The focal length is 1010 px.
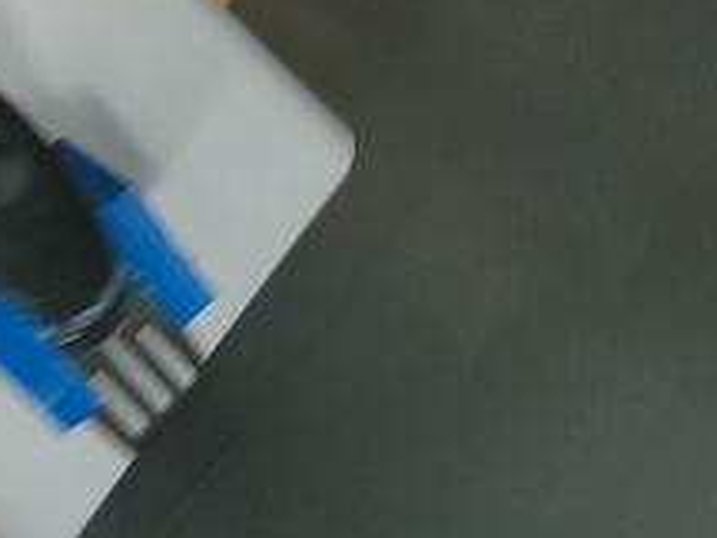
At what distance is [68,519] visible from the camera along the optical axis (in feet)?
1.138

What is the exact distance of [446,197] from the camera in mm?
508

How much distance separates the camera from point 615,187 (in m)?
0.475

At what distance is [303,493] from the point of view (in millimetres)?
485

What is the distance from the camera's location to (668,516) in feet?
1.375

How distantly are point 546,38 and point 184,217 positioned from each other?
0.281 metres

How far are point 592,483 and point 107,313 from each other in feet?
0.893

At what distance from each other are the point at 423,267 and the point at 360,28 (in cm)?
15.2

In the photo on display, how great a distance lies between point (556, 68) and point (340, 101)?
11.7cm

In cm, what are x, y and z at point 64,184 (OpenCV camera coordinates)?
(-5.2, -1.5, 17.9)

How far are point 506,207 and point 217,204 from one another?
0.713ft

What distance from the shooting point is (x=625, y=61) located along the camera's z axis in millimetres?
495

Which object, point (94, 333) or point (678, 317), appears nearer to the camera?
point (94, 333)

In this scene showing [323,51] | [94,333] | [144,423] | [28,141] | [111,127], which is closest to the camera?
[28,141]

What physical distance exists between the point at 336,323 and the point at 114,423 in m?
0.192

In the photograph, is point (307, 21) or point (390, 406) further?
point (307, 21)

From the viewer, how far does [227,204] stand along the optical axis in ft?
1.021

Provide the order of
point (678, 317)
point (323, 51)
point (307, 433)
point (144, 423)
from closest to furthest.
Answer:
1. point (144, 423)
2. point (678, 317)
3. point (307, 433)
4. point (323, 51)

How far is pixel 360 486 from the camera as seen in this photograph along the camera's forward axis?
47.6 centimetres

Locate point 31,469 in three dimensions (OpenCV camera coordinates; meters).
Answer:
(-0.103, 0.063, 0.316)

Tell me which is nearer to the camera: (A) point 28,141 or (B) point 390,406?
(A) point 28,141

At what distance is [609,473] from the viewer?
434mm

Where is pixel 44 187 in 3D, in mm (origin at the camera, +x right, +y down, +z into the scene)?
(-54, -14, 173)
